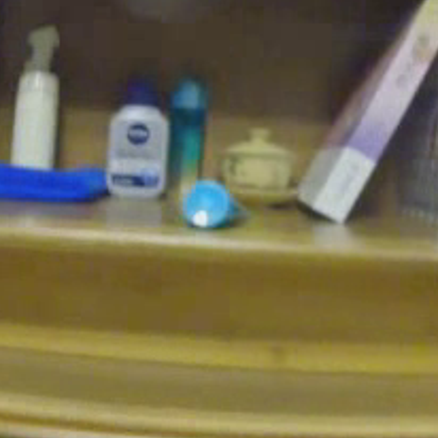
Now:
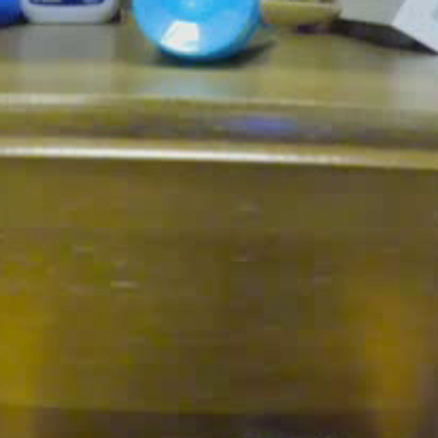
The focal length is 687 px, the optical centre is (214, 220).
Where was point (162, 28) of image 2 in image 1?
[189, 212]
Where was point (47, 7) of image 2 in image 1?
[123, 187]
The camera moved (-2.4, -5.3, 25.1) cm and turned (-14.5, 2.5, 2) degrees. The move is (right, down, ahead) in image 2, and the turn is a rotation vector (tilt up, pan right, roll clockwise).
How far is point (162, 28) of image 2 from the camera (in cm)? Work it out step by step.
Same point in image 1: (189, 212)
Lens distortion: too large to triangulate
Depth by eye ~ 18.2 cm
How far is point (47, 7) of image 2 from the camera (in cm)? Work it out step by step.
Same point in image 1: (123, 187)
Lens distortion: too large to triangulate
Depth by eye ~ 41.6 cm
